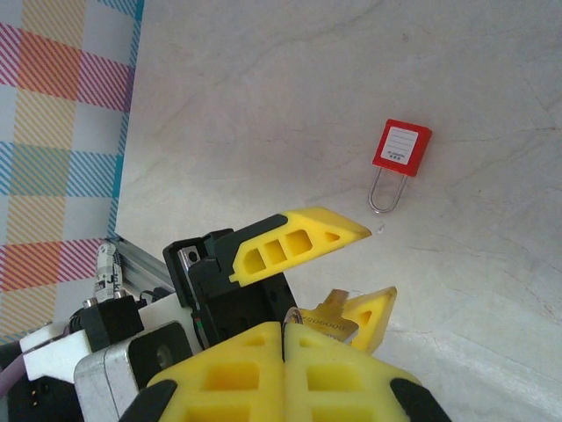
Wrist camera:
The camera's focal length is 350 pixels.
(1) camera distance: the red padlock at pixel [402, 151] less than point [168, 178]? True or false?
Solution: True.
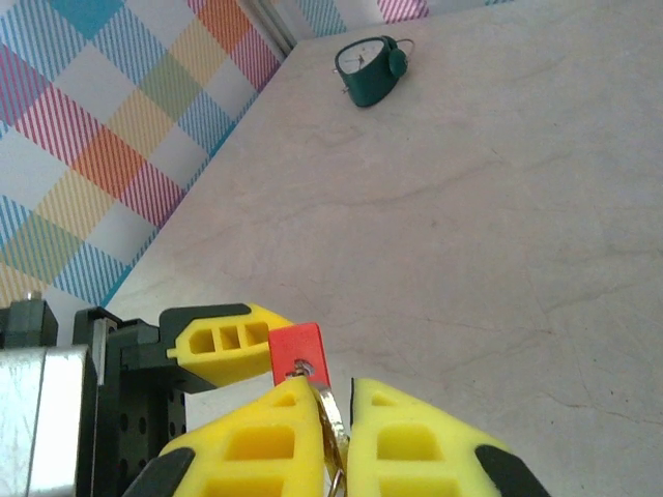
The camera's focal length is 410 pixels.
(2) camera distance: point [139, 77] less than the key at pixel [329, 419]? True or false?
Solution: False.
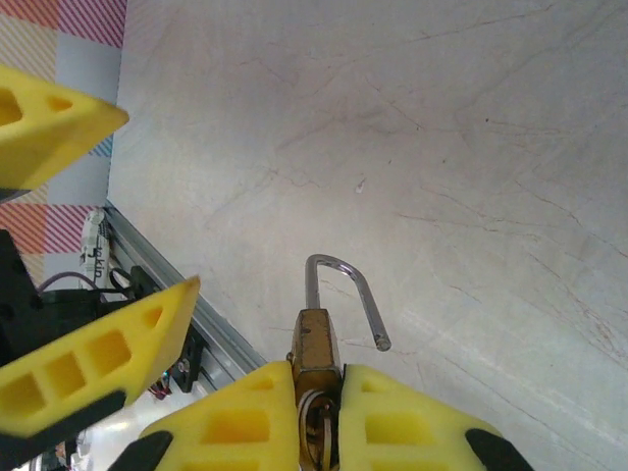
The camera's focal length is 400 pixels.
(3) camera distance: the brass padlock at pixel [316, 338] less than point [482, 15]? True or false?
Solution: True.
